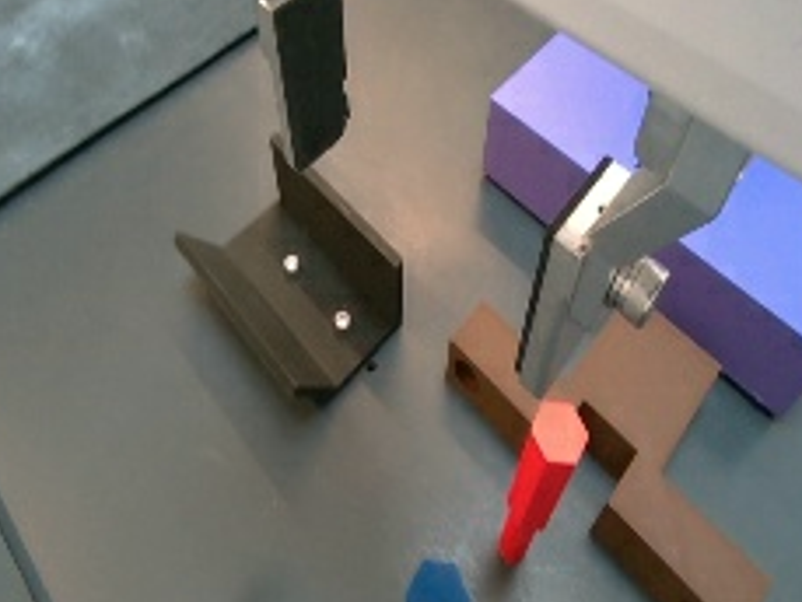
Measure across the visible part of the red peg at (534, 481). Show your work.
Physical span ≈ 2.0 cm
Endpoints: (516, 475), (562, 491)
Span in the image = √((562 - 516)² + (491 - 475)²) = 49 px
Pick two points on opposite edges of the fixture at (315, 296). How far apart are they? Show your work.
Physical span ≈ 11.9 cm
Endpoints: (249, 225), (371, 356)
Span in the image = √((371 - 249)² + (356 - 225)²) = 179 px
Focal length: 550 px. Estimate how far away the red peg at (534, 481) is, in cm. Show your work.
Depth = focal length × physical span / span in the image = 550 × 2.0 / 49 = 22.4 cm
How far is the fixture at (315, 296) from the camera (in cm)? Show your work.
Depth = focal length × physical span / span in the image = 550 × 11.9 / 179 = 36.6 cm
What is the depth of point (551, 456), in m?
0.209
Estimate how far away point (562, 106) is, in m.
0.368
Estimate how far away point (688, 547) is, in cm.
26.5
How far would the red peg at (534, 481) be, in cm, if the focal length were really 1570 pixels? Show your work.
Depth = focal length × physical span / span in the image = 1570 × 2.0 / 49 = 64.1 cm
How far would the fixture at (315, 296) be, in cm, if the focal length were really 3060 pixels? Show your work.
Depth = focal length × physical span / span in the image = 3060 × 11.9 / 179 = 203.4 cm
